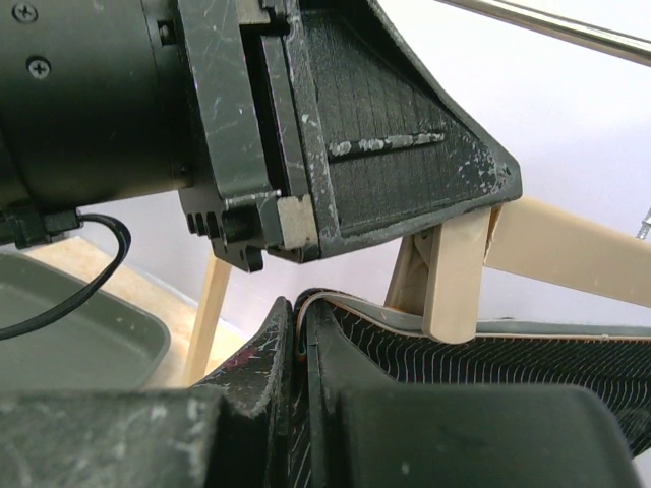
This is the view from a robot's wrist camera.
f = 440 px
Operator: Give me the range from the camera to the spot at pixel (324, 57). Answer in inches. A rough figure will do. Leave out the unit.
Robot: 4
Operator: What's the range from the camera to the spot at pixel (36, 187), in inches? A rough figure will do. Leave out the unit.
Robot: 4
Operator: How far from the spot at pixel (600, 289) is the spot at pixel (36, 187), in inches? A rough figure will do. Leave out the unit.
Robot: 8
Operator: how far between the spot at pixel (87, 414) and the spot at pixel (205, 220)
Answer in inches. A rough figure will do. Leave out the unit.
Robot: 3
Operator: Report the depth value at the spot at pixel (515, 97). Answer in inches. A rough figure will do. Leave out the unit.
Robot: 20
